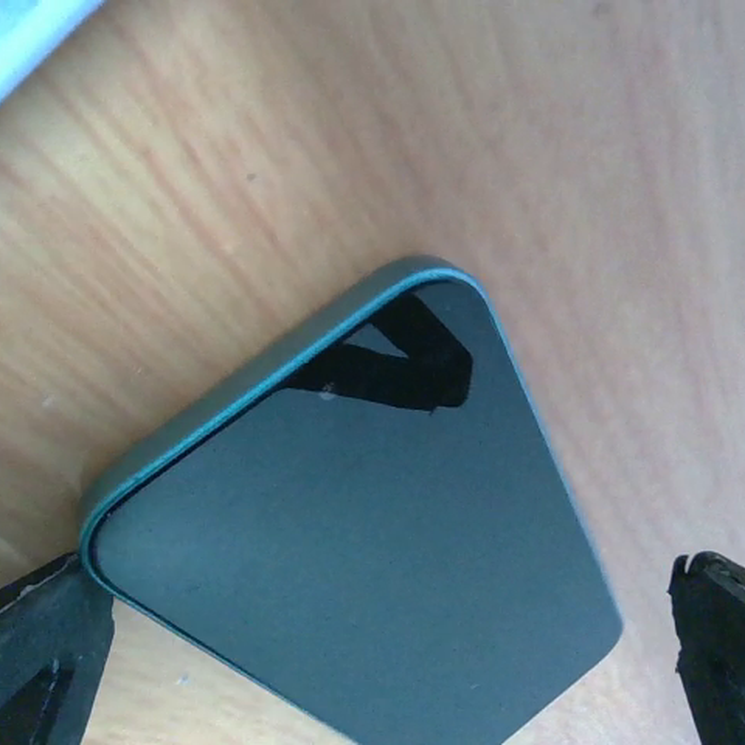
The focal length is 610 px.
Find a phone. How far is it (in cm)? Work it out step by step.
Pixel: (353, 523)
Edge pixels: (225, 662), (540, 430)
Size in pixels = sqrt((540 - 225)^2 + (662 - 430)^2) = 391 px
True size: about 7.3 cm
Depth = focal length * true size / size in pixels = 610 * 7.3 / 391 = 11.4 cm
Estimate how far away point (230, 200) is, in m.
0.080
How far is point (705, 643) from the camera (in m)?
0.084
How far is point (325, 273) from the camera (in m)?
0.091
